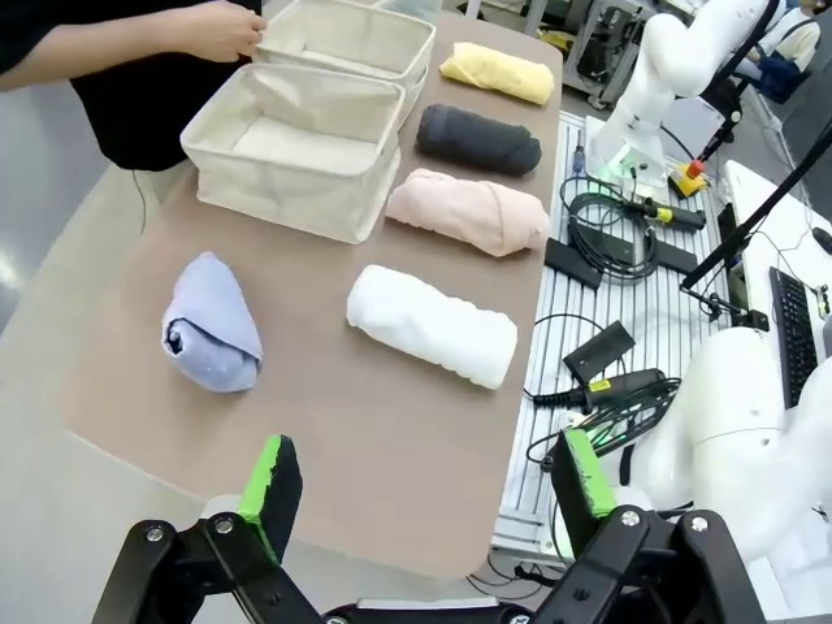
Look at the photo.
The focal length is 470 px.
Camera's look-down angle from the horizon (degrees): 62
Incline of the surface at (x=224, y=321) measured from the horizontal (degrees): 65
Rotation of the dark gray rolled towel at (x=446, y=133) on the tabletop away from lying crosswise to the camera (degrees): 9
